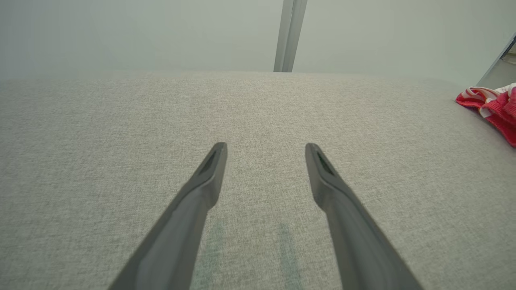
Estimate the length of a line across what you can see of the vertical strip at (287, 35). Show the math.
True size: about 7.2 cm
Edges: (278, 34), (299, 37)
Size in pixels = sqrt((299 - 278)^2 + (37 - 34)^2) = 21 px
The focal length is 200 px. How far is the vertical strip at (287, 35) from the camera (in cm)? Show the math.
Depth = focal length * true size / size in pixels = 200 * 7.2 / 21 = 68.6 cm
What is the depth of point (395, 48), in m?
0.72
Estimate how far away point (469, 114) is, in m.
0.33
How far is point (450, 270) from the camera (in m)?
0.13
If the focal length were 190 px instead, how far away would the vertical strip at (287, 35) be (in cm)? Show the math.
Depth = focal length * true size / size in pixels = 190 * 7.2 / 21 = 65.1 cm
